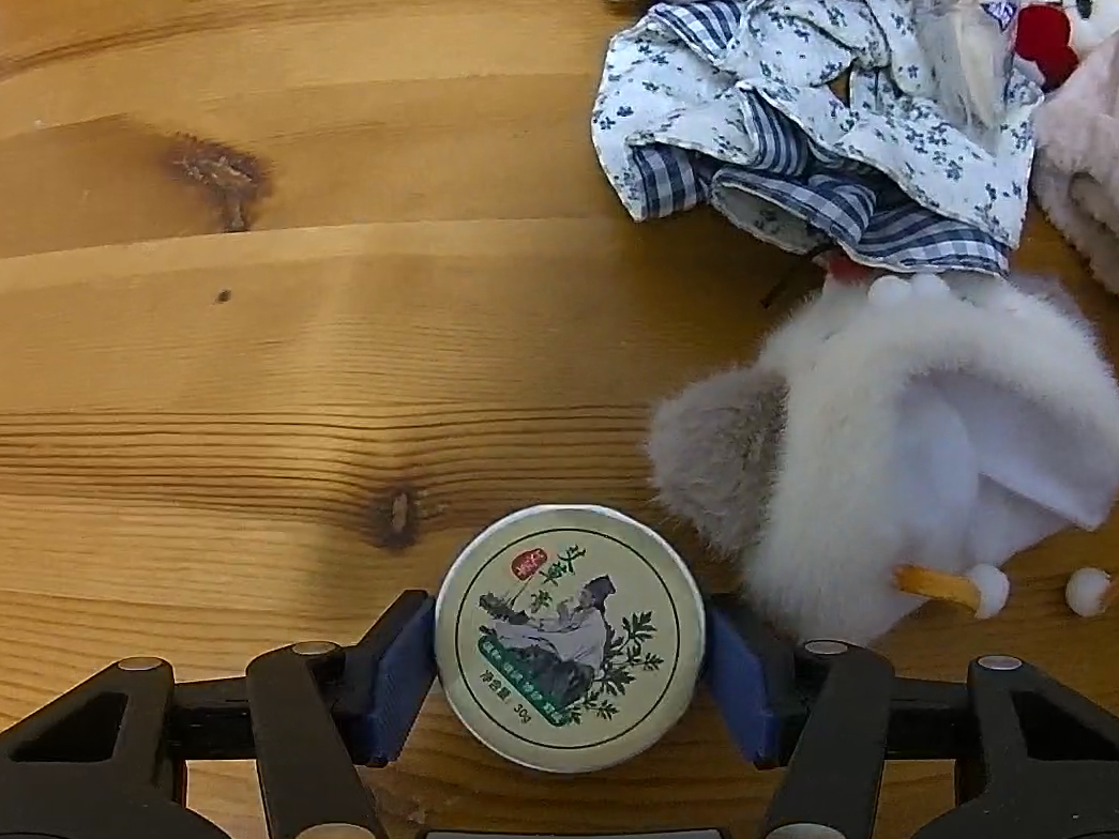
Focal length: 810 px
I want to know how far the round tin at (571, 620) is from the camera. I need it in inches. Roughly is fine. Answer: It's about 5 in away.
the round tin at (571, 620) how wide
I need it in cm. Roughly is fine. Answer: Probably around 4 cm.
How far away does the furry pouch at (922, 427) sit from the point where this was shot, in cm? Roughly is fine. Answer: It's roughly 15 cm from the lens.
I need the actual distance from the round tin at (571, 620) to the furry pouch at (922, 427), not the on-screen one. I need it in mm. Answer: They're about 84 mm apart.
